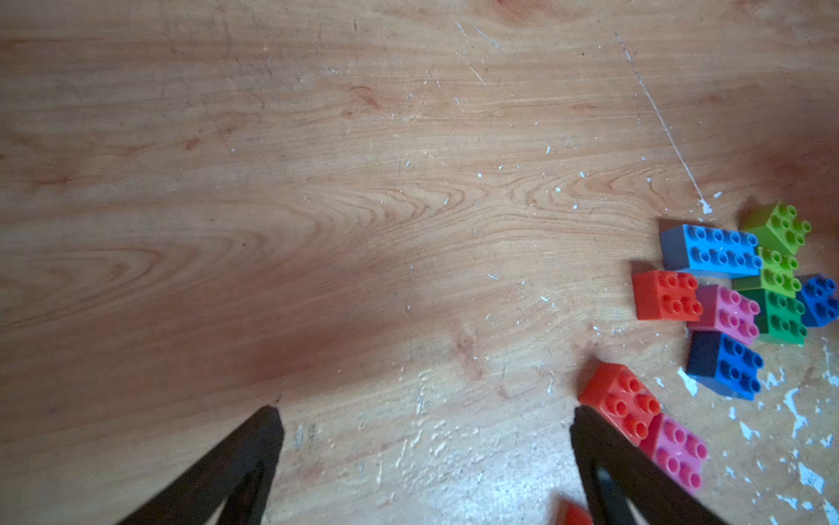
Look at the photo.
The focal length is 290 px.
- If this photo were rotated 180 degrees, would the lime square studded plastic brick near (770, 279) end up right of centre?
a: yes
b: no
- b: no
- Tapping the lime square studded plastic brick near (770, 279) on its right edge sends it which way, toward the centre or away from the centre of the image?
a: away from the centre
b: toward the centre
- b: toward the centre
